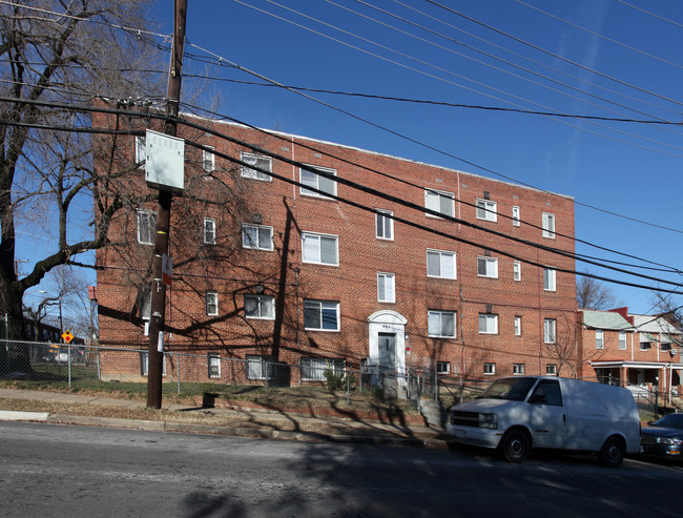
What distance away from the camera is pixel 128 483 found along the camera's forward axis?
6.85 m

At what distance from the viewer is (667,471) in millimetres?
13500

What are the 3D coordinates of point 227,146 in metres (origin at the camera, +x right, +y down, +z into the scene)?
(-4.34, -4.28, 21.00)

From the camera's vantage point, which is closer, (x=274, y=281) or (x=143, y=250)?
(x=143, y=250)

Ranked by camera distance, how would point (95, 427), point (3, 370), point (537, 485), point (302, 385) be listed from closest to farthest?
point (537, 485), point (95, 427), point (3, 370), point (302, 385)

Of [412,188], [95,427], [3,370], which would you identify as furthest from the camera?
[412,188]

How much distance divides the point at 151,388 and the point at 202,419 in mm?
1340

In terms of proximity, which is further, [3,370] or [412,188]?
[412,188]

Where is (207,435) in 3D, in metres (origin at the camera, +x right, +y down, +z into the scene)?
(-2.77, 3.64, 11.38)

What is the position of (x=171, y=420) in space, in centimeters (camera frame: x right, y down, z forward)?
(-366, 349, 1190)

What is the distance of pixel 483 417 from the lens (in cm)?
1202

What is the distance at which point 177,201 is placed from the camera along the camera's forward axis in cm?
1695

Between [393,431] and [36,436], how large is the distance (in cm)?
853

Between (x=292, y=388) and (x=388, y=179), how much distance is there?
11.0 meters

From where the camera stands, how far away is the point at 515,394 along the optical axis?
12641 millimetres

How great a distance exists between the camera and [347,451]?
35.8ft

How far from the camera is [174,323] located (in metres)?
19.9

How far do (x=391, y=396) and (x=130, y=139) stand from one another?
11.7 meters

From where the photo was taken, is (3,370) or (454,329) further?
(454,329)

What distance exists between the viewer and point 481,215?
2786cm

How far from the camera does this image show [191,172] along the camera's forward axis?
17.0 m

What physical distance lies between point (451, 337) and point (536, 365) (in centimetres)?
573

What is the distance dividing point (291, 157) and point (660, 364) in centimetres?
2709
